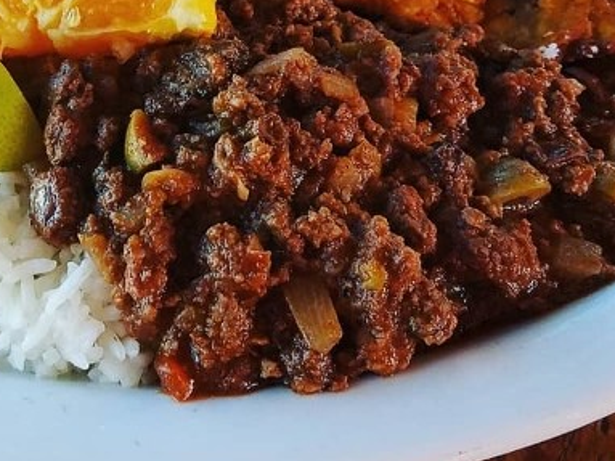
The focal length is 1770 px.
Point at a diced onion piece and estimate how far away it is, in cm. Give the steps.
Location: (313, 312)
Edges: (296, 275), (331, 349)
Size in the image = sqrt((331 - 296)**2 + (349 - 275)**2) = 82 px
Actual size ~ 1.6 cm
Depth = focal length * actual size / size in the image = 1770 * 1.6 / 82 = 34.5 cm
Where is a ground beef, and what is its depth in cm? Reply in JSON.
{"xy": [352, 183], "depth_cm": 36.5}
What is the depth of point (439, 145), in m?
0.381
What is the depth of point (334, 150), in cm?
37.0
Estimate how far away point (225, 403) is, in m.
0.343
